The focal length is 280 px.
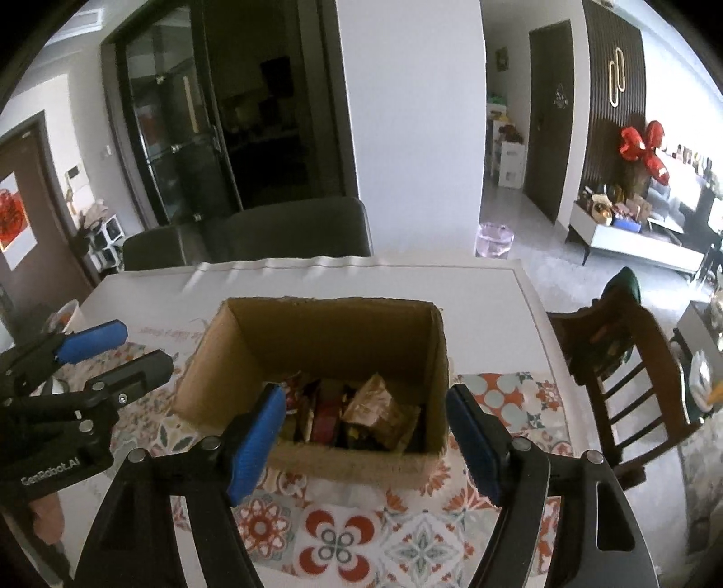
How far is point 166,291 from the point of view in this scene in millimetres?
595

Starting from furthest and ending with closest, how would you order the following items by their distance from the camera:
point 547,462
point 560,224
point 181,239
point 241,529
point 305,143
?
point 560,224 → point 305,143 → point 181,239 → point 241,529 → point 547,462

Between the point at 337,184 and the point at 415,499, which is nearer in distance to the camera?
the point at 415,499

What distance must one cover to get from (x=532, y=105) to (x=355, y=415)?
343.8 centimetres

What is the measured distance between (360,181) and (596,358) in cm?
114.5

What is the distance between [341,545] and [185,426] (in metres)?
0.278

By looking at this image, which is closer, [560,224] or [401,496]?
[401,496]

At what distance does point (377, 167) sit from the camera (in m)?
1.130

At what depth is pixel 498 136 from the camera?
2.622 metres

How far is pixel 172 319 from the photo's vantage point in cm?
50.9

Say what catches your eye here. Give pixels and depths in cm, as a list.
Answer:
- table (488, 290): 48.0 cm
- cardboard box (316, 344): 31.1 cm

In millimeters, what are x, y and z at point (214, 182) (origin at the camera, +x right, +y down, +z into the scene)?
(-880, -756, 1327)

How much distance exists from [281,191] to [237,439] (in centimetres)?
162.6

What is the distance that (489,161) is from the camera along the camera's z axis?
2941 millimetres

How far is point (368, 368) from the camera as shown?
0.332 meters

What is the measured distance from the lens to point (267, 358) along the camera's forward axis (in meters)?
0.349

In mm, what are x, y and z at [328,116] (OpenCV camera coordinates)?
(-176, -923, 1081)

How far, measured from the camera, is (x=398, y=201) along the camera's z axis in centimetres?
123.8
